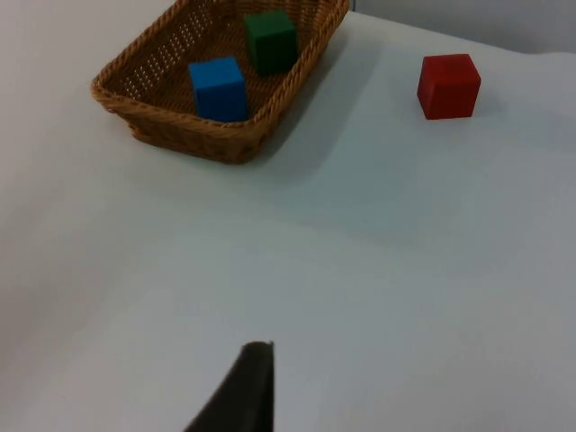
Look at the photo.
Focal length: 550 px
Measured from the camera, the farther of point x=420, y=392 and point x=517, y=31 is point x=517, y=31.
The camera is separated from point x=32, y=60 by 70 cm.
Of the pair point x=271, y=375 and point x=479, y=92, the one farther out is point x=479, y=92.
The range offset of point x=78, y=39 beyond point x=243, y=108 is 15 cm.
